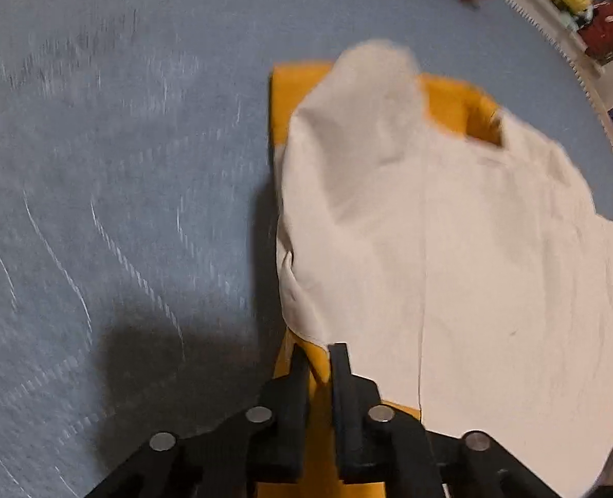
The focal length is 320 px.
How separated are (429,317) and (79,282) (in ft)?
0.63

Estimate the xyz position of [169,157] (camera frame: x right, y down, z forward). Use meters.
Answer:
(-0.084, -0.057, 0.178)

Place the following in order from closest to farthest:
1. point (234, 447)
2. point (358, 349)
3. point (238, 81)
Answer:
point (234, 447), point (358, 349), point (238, 81)

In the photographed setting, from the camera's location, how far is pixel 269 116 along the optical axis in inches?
8.33

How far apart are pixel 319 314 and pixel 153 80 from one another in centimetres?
19.8

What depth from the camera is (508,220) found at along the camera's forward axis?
0.651 ft

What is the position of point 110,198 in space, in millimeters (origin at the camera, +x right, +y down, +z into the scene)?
(-114, -31, 158)

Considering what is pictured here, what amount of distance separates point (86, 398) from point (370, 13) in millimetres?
462

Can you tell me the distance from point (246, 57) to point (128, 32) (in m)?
0.11

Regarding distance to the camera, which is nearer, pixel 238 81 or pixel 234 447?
pixel 234 447

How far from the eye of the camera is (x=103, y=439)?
0.12 metres

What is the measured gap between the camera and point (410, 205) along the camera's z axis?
0.17 m

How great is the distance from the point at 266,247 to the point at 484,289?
139 mm

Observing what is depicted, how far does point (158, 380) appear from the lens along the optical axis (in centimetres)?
14.2

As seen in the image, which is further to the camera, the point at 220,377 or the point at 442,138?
the point at 442,138

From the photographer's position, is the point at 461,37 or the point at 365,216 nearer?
the point at 365,216

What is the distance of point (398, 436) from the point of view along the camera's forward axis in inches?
2.60

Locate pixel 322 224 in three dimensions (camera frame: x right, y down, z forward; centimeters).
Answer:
(0.7, -1.1, 14.6)

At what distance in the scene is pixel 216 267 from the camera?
17.1cm

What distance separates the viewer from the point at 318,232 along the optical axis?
143 millimetres

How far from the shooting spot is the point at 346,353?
10.6 cm

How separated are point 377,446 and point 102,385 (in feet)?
0.47

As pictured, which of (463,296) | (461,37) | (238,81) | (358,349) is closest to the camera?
(358,349)
